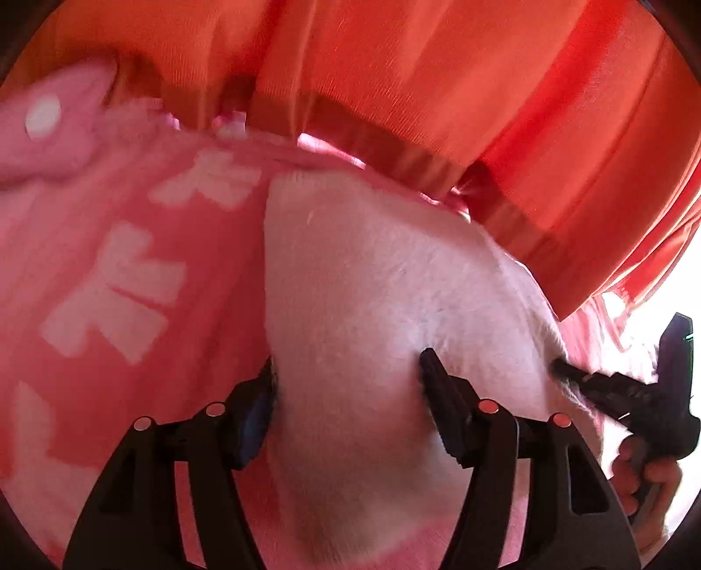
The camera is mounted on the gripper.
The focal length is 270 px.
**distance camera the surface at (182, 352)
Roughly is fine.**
13 centimeters

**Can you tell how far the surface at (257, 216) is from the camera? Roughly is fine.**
22 centimeters

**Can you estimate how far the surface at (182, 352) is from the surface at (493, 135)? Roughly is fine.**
38 centimeters

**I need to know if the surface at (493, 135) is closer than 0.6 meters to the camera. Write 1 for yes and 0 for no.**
1

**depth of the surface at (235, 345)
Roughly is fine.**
15 centimeters

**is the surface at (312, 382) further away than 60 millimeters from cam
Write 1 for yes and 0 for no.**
1

